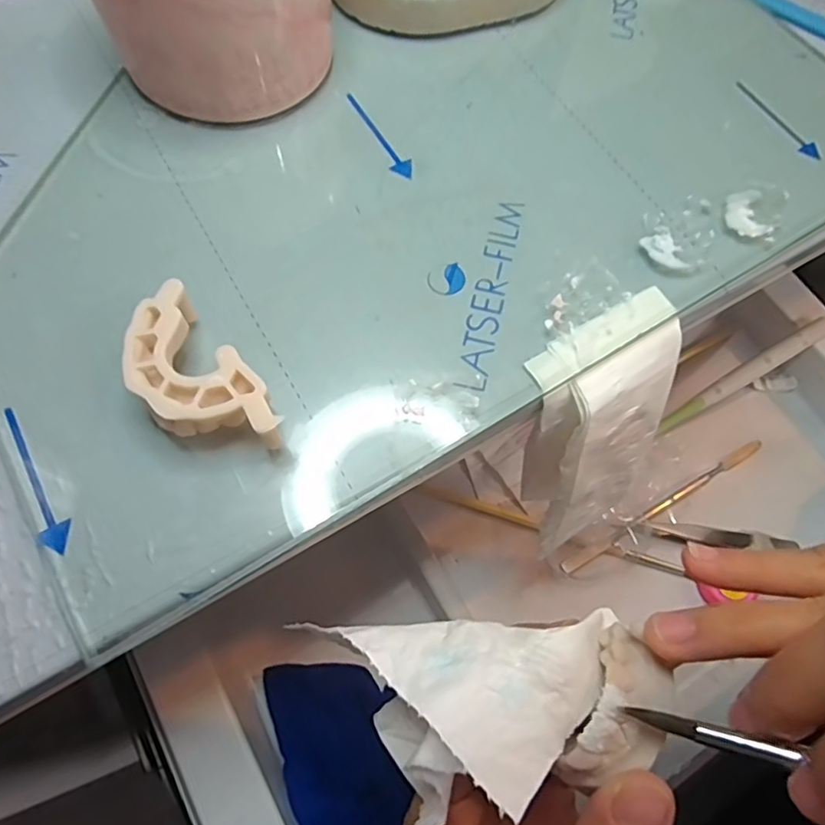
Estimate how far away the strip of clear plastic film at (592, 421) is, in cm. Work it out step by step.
Opposite edges: (654, 287), (544, 557)
Real span ~ 11.5 cm
Apparent span = sqrt((654 - 544)**2 + (557 - 287)**2) = 292 px
Focal length ~ 580 px
Depth = focal length * real span / apparent span = 580 * 11.5 / 292 = 22.8 cm
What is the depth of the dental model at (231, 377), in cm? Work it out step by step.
Opposite edges: (150, 297), (276, 450)
Real span ~ 5.7 cm
Apparent span = sqrt((276 - 150)**2 + (450 - 297)**2) = 198 px
Depth = focal length * real span / apparent span = 580 * 5.7 / 198 = 16.7 cm
